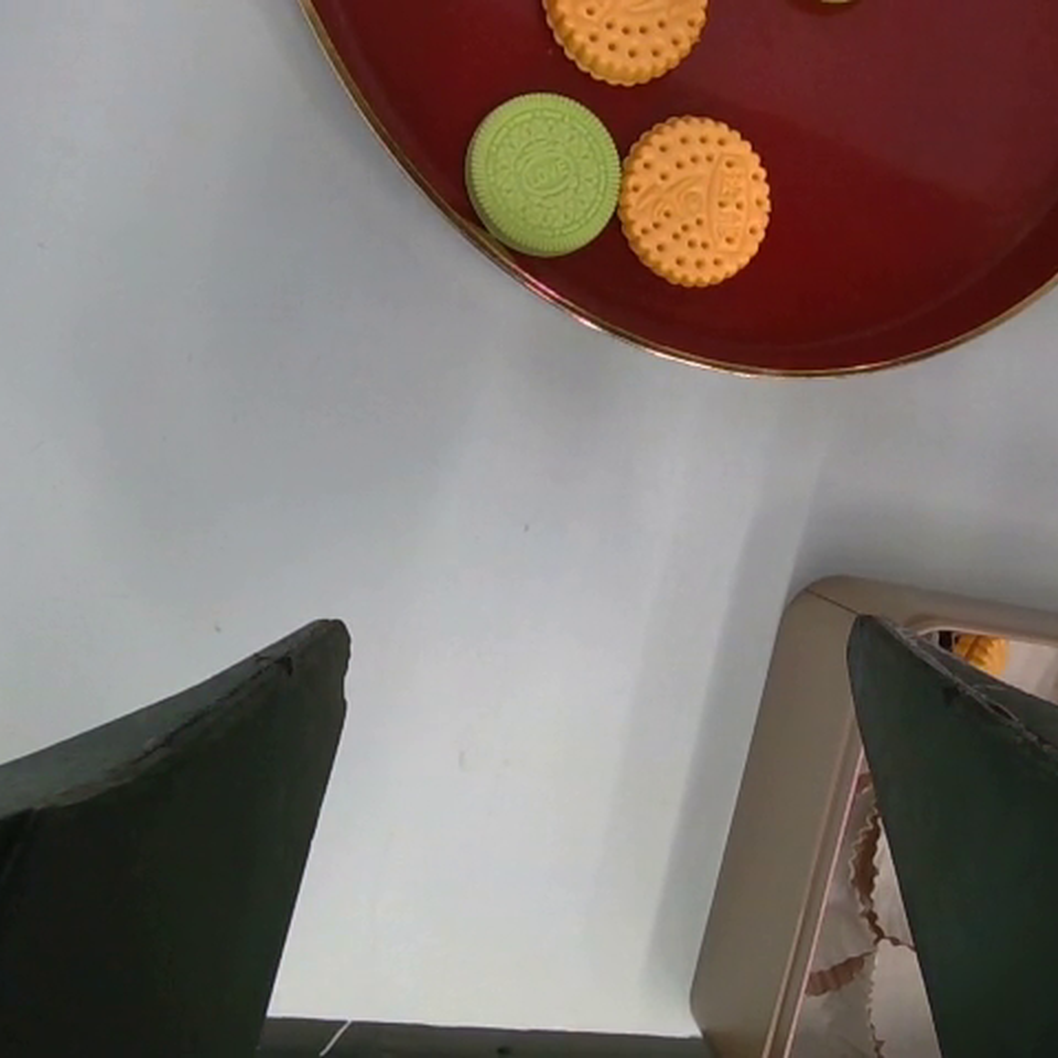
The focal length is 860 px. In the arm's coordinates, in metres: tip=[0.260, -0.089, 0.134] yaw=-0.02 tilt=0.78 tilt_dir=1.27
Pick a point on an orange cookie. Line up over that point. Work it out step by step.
Orange cookie: pixel (695, 197)
Where the gripper would land: (494, 540)
Offset right in the image ~ 0.060 m
Offset up in the image ~ 0.102 m
Image right, in the arm's axes = (cos(yaw), sin(yaw)) = (cos(-0.02), sin(-0.02)) = (1.000, -0.020)
Image up, in the arm's axes = (-sin(yaw), cos(yaw)) = (0.020, 1.000)
Move = offset right * image right + offset up * image up = 0.060 * (1.000, -0.020) + 0.102 * (0.020, 1.000) = (0.062, 0.101) m
Goal = tip + move = (0.260, -0.089) + (0.062, 0.101) = (0.322, 0.012) m
Length of the move = sqrt(0.062**2 + 0.101**2) = 0.119 m
Lined up to begin with (within 0.02 m)? 0.119 >= 0.02, so no
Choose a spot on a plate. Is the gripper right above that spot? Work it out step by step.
Plate: pixel (955, 148)
Where the gripper would land: (494, 540)
Offset right in the image ~ 0.156 m
Offset up in the image ~ 0.126 m
Image right, in the arm's axes = (cos(yaw), sin(yaw)) = (cos(-0.02), sin(-0.02)) = (1.000, -0.020)
Image up, in the arm's axes = (-sin(yaw), cos(yaw)) = (0.020, 1.000)
Move = offset right * image right + offset up * image up = 0.156 * (1.000, -0.020) + 0.126 * (0.020, 1.000) = (0.159, 0.123) m
Goal = tip + move = (0.260, -0.089) + (0.159, 0.123) = (0.419, 0.034) m
Length of the move = sqrt(0.159**2 + 0.123**2) = 0.201 m
Lined up (within 0.02 m)? 0.201 >= 0.02, so no
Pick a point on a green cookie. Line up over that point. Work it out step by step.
Green cookie: pixel (543, 159)
Where the gripper would land: (494, 540)
Offset right in the image ~ 0.015 m
Offset up in the image ~ 0.110 m
Image right, in the arm's axes = (cos(yaw), sin(yaw)) = (cos(-0.02), sin(-0.02)) = (1.000, -0.020)
Image up, in the arm's axes = (-sin(yaw), cos(yaw)) = (0.020, 1.000)
Move = offset right * image right + offset up * image up = 0.015 * (1.000, -0.020) + 0.110 * (0.020, 1.000) = (0.017, 0.110) m
Goal = tip + move = (0.260, -0.089) + (0.017, 0.110) = (0.277, 0.021) m
Length of the move = sqrt(0.017**2 + 0.110**2) = 0.111 m
Lined up to begin with (within 0.02 m)? 0.111 >= 0.02, so no
